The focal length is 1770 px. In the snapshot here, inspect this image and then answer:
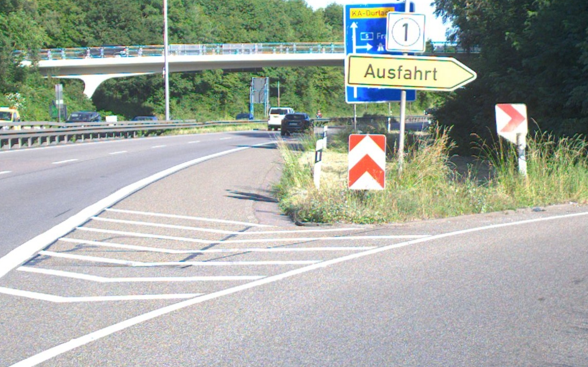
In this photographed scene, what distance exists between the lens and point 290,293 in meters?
15.3

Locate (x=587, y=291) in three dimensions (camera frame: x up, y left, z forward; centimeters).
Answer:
(-100, -273, 1651)

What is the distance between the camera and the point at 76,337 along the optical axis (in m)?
12.0

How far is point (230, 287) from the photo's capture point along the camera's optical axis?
15707 millimetres

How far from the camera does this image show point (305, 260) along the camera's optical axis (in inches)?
725

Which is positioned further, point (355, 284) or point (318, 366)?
point (355, 284)

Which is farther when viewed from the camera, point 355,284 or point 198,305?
point 355,284

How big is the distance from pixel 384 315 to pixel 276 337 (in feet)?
6.21

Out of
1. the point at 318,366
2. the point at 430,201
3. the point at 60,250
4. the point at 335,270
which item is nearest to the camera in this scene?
the point at 318,366

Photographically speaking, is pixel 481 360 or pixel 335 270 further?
pixel 335 270

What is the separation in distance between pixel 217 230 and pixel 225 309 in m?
8.50

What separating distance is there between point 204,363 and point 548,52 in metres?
49.6

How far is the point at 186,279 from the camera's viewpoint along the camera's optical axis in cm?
1609

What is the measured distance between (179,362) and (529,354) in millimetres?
2560

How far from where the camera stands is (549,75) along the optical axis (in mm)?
55096

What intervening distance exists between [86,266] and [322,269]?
7.72ft

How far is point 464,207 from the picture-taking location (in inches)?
1010

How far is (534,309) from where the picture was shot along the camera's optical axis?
48.9ft

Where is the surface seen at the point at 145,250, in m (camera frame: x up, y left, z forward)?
(-0.72, 1.60, 19.13)

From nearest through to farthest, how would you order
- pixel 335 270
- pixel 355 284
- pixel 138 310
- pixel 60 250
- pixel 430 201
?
pixel 138 310
pixel 355 284
pixel 335 270
pixel 60 250
pixel 430 201

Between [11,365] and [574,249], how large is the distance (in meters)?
11.6

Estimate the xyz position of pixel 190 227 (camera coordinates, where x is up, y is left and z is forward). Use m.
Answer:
(-0.58, 1.35, 23.21)

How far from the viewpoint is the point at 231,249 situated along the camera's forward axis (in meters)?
19.4
